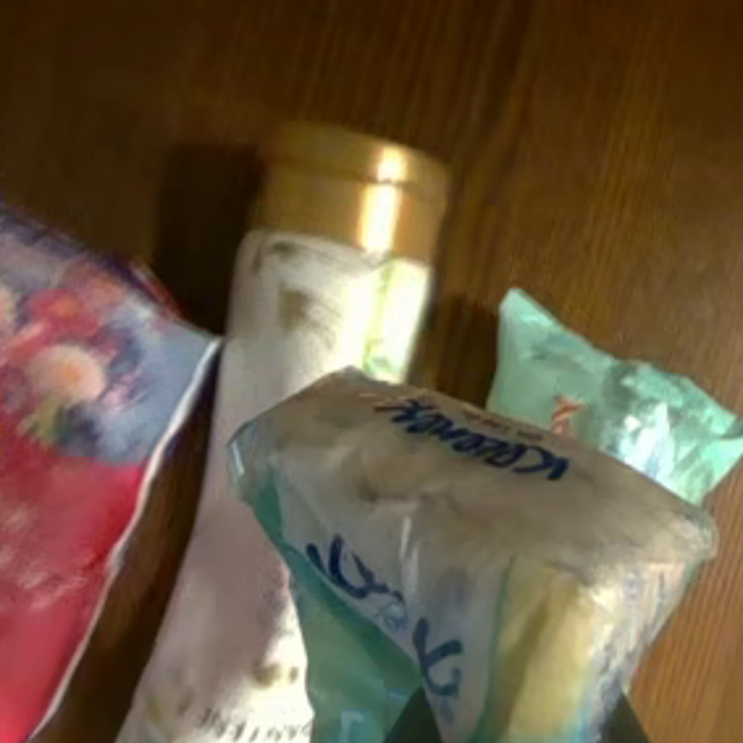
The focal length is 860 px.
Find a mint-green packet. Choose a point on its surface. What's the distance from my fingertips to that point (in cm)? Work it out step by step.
Where the fingertips would meet: pixel (500, 735), depth ~ 9.5 cm
Mint-green packet: pixel (634, 410), depth ~ 22.9 cm
Ahead = object depth - fingertip depth = 22.9 - 9.5 = 13.4 cm
Right of the fingertips ~ 3.6 cm
Down from the fingertips ~ -3.8 cm
Distance = sqrt(ahead**2 + right**2 + down**2) = sqrt(13.4**2 + 3.6**2 + (-3.8)**2) = 14.4 cm
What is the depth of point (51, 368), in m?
0.182
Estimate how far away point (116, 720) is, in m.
0.244
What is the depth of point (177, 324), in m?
0.198
